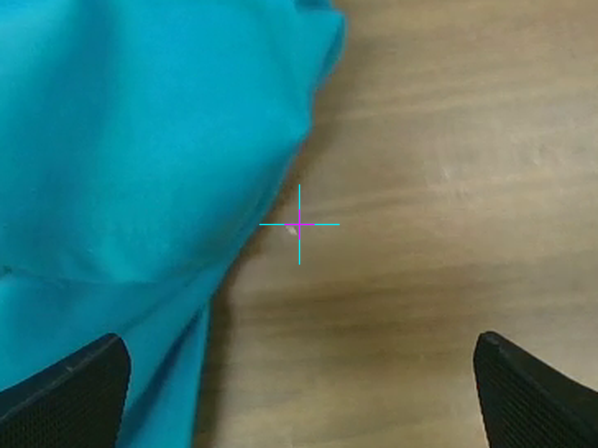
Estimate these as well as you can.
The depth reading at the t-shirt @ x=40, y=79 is 16.2 centimeters.
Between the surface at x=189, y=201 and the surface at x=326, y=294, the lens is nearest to the surface at x=189, y=201.
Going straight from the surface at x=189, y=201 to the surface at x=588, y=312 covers 12.6 centimeters.
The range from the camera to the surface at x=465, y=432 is 20.2 centimeters.
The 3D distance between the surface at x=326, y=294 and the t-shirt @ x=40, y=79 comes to 10.3 centimeters.
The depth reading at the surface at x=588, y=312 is 19.6 centimeters.
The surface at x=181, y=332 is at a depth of 19.3 centimeters.
